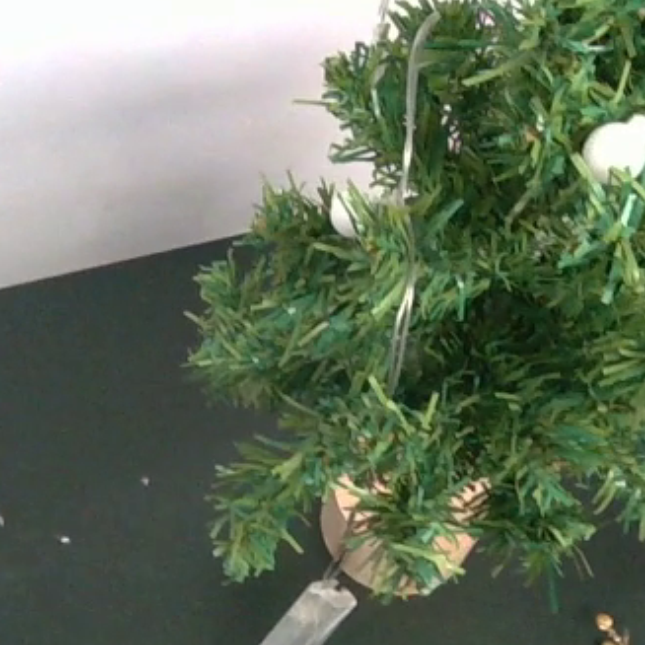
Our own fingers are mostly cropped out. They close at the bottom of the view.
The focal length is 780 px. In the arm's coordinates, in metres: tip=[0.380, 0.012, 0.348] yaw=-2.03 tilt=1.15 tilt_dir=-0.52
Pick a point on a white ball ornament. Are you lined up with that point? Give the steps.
White ball ornament: at (616, 144)
Where the gripper would land, going straight down: below the image
Gap right in the image ≈ 0.069 m
Gap up in the image ≈ 0.130 m
Image right, in the arm's axes = (cos(yaw), sin(yaw)) = (cos(-2.03), sin(-2.03)) = (-0.443, -0.896)
Image up, in the arm's axes = (-sin(yaw), cos(yaw)) = (0.896, -0.443)
Move = gap right · image right + gap up · image up = 0.069 · (-0.443, -0.896) + 0.130 · (0.896, -0.443) = (0.086, -0.119) m
New position = tip + move = (0.380, 0.012) + (0.086, -0.119) = (0.466, -0.107) m
Distance to move = √(0.086² + (-0.119)²) = 0.147 m
Lined up (within 0.02 m)? 0.147 ≥ 0.02, so no
